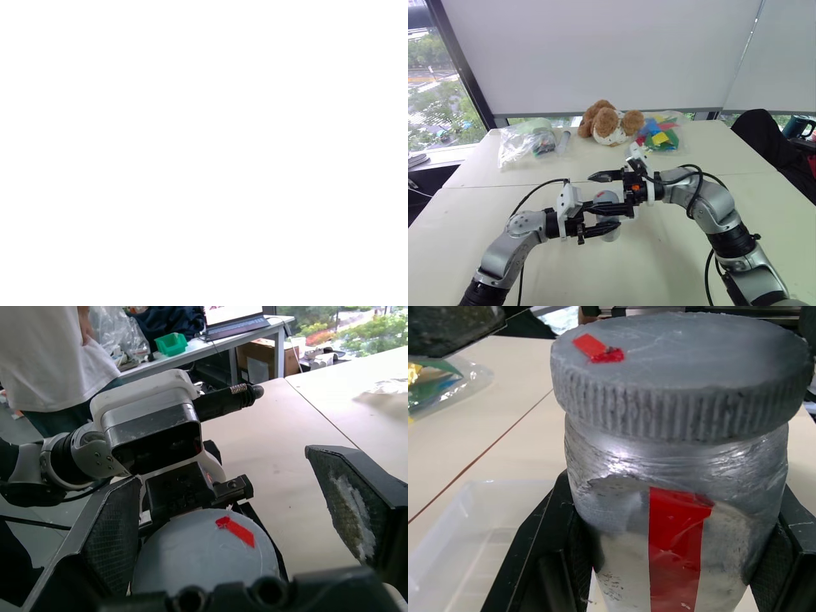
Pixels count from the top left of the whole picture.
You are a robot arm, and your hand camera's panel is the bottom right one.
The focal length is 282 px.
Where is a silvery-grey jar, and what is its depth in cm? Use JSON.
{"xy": [677, 523], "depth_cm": 5.6}
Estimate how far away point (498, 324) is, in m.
0.062
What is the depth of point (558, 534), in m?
0.061
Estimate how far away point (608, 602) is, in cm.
8.3
